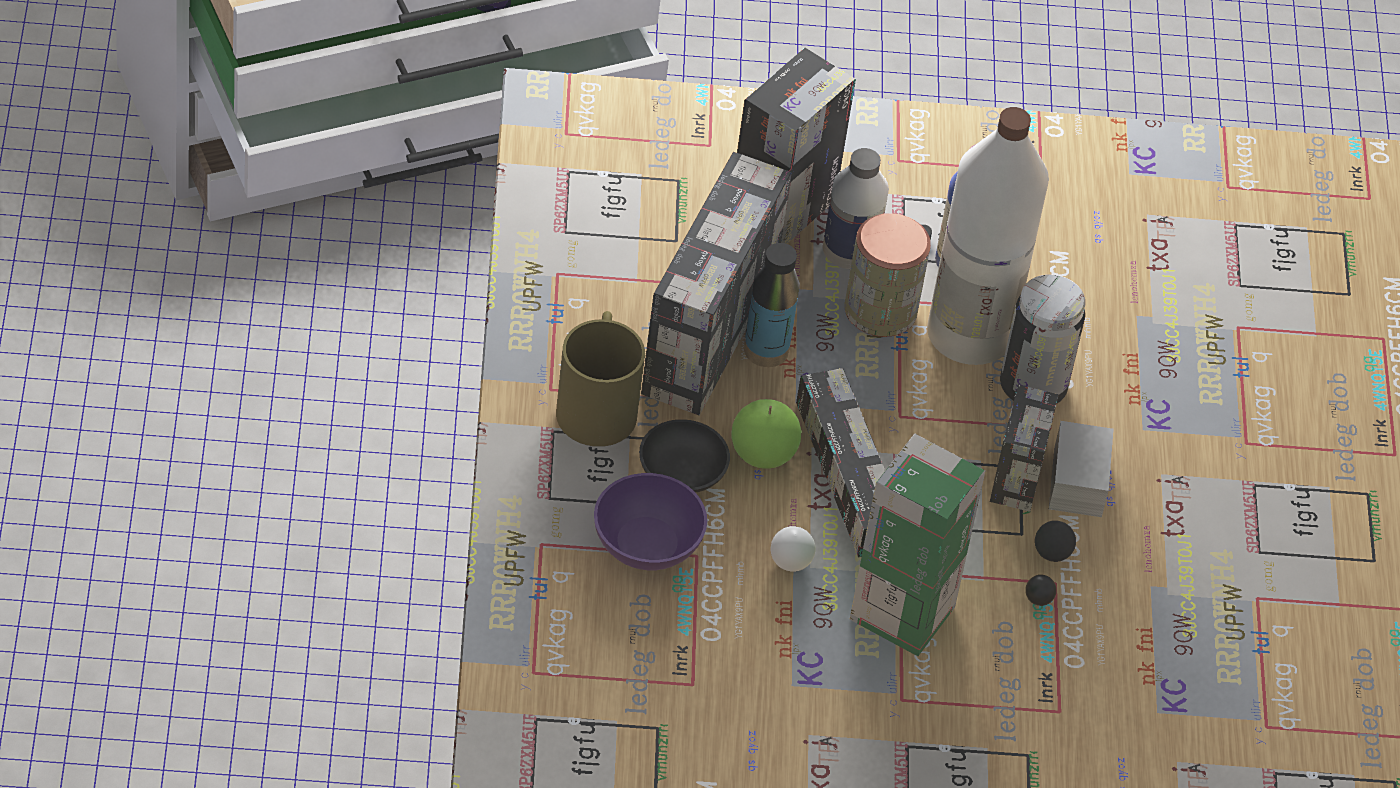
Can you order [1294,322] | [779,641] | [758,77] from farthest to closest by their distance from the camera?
1. [758,77]
2. [1294,322]
3. [779,641]

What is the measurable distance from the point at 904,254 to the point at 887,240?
2.4cm

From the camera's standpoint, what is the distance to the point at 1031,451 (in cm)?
423.1

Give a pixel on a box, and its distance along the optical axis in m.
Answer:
(1023, 448), 4.231 m

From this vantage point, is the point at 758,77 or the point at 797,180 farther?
the point at 758,77

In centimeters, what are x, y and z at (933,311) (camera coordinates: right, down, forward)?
(23.2, -8.2, 440.3)

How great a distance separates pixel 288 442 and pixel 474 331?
297 millimetres

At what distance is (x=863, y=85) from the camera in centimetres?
591.2

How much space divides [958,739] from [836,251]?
0.59m

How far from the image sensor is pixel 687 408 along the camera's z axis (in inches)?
170.73

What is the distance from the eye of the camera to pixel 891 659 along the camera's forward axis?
4.17m

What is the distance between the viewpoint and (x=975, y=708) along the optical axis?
414.0 cm

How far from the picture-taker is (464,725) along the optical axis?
13.369 ft

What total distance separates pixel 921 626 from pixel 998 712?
108 millimetres

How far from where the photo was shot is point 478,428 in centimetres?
430.4

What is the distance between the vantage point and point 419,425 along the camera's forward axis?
5.47m

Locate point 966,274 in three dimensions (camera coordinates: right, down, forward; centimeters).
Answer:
(26.0, -11.7, 431.9)

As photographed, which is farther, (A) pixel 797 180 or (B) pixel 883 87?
(B) pixel 883 87
